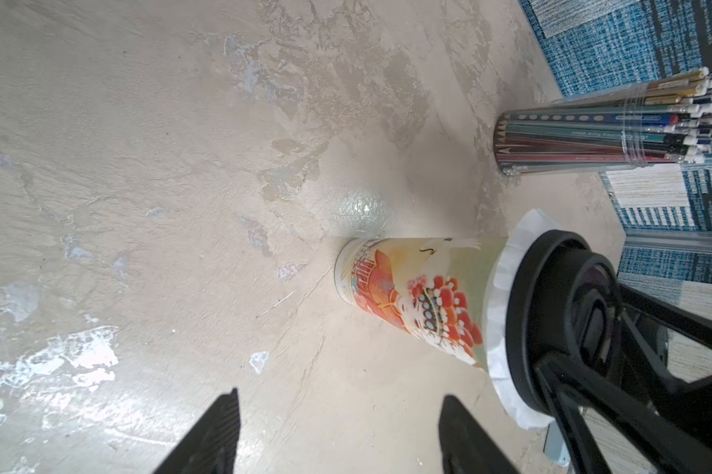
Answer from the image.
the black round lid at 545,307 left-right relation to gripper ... right
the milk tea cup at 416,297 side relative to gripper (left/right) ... right
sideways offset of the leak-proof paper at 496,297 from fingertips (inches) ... right by 3.1
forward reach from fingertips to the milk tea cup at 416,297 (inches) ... 4.4
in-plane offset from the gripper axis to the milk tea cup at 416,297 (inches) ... right by 1.9 / down by 1.9
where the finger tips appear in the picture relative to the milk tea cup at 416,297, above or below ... below
